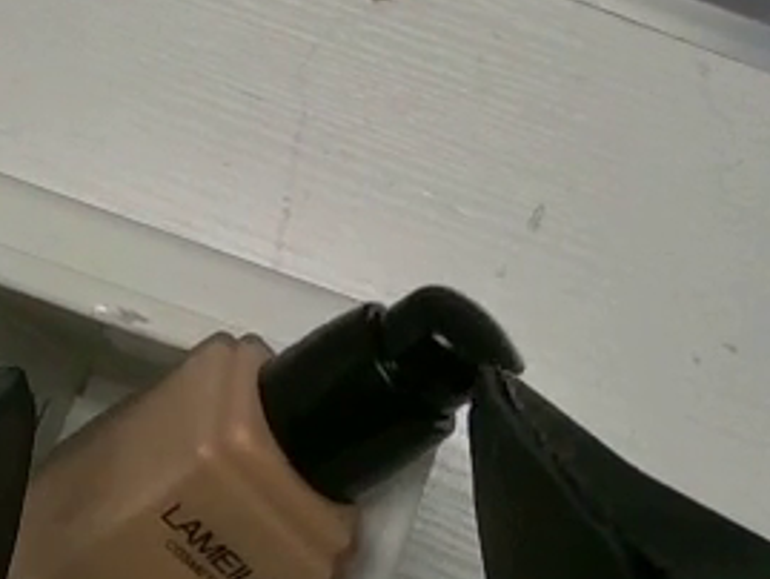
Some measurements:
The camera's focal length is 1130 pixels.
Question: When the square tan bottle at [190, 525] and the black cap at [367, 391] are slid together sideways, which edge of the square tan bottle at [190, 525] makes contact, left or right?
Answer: right

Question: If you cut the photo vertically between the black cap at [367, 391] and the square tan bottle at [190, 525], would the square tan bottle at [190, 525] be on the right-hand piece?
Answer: no

